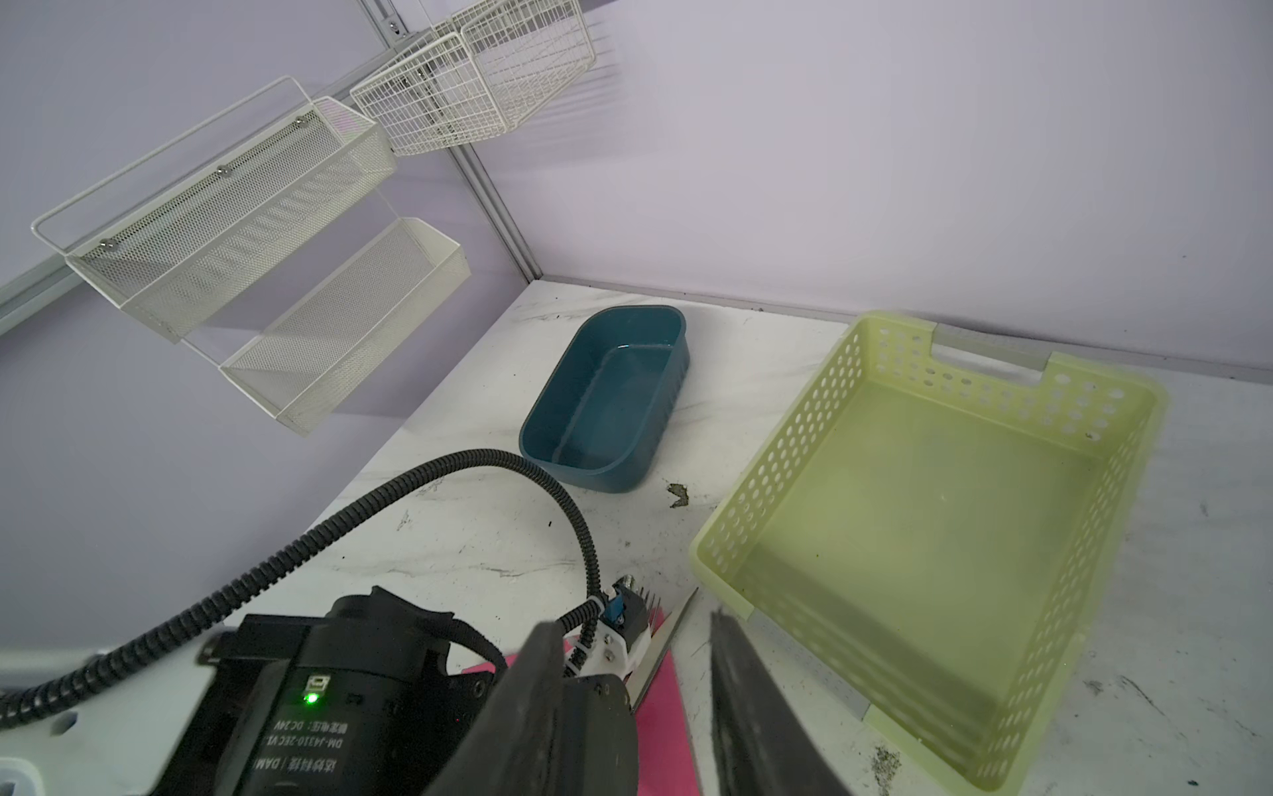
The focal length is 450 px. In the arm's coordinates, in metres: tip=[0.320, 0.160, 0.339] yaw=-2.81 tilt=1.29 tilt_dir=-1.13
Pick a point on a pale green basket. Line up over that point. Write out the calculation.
Pale green basket: pixel (917, 523)
Spot straight below the gripper: below the image
Offset right in the image ≈ 0.149 m
Offset up in the image ≈ 0.162 m
Image right, in the arm's axes = (cos(yaw), sin(yaw)) = (cos(-2.81), sin(-2.81)) = (-0.946, -0.326)
Image up, in the arm's axes = (-sin(yaw), cos(yaw)) = (0.326, -0.946)
Move = offset right * image right + offset up * image up = 0.149 * (-0.946, -0.326) + 0.162 * (0.326, -0.946) = (-0.088, -0.202) m
New position = tip + move = (0.320, 0.160) + (-0.088, -0.202) = (0.232, -0.042) m
Length of the move = sqrt((-0.088)^2 + (-0.202)^2) = 0.220 m
Lined up before the move (within 0.02 m)? 0.220 >= 0.02, so no
